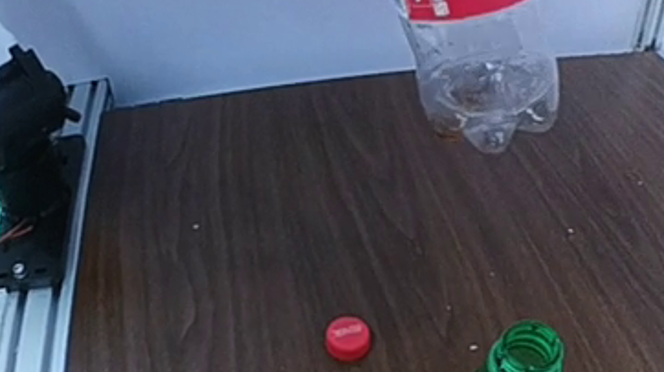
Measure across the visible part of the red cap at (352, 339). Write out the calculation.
True size ≈ 3.1 cm
Opposite edges: (325, 339), (371, 339)
Size in pixels = 371 − 325 = 46 px
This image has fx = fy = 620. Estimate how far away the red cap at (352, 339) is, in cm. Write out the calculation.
Depth = focal length × true size ÷ size in pixels = 620 × 3.1 ÷ 46 = 41.8 cm
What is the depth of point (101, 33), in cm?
66.0
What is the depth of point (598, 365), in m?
0.395
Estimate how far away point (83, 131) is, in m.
0.631
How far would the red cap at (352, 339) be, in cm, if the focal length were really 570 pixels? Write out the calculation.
Depth = focal length × true size ÷ size in pixels = 570 × 3.1 ÷ 46 = 38.4 cm
